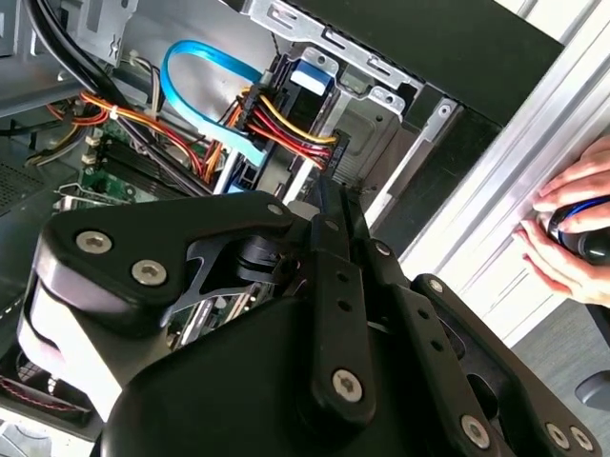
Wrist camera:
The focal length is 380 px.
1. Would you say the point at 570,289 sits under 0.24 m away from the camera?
No.
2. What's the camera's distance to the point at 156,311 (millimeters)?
~69 mm.
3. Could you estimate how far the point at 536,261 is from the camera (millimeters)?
~352 mm.
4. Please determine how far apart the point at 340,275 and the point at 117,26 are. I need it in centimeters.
~28.2 cm.
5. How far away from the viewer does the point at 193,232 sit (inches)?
~3.4 in.
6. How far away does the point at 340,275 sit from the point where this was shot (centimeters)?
~9.3 cm.
